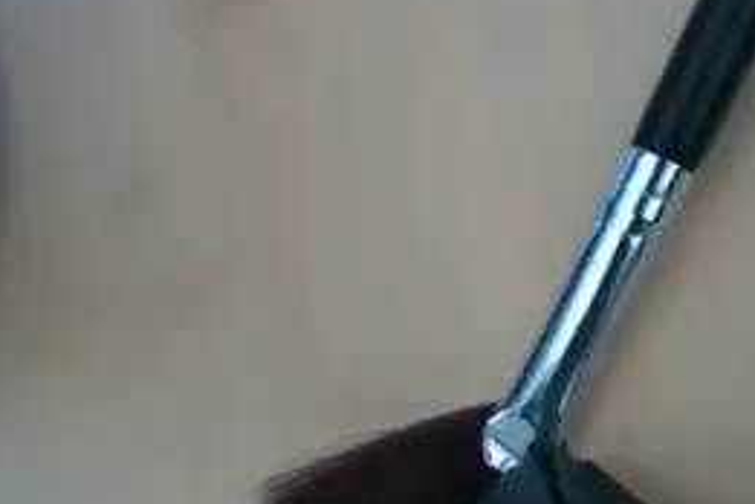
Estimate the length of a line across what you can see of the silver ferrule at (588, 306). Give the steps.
True size ≈ 3.9 cm
Endpoints: (503, 469), (666, 159)
Size in pixels = √((666 - 503)² + (469 - 159)²) = 350 px
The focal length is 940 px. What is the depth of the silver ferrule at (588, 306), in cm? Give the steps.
Distance from the camera = focal length × true size / size in pixels = 940 × 3.9 / 350 = 10.5 cm
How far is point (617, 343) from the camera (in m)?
0.108
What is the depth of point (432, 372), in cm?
11.7
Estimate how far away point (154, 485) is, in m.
0.133
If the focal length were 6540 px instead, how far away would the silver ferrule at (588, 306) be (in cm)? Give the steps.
Distance from the camera = focal length × true size / size in pixels = 6540 × 3.9 / 350 = 72.9 cm
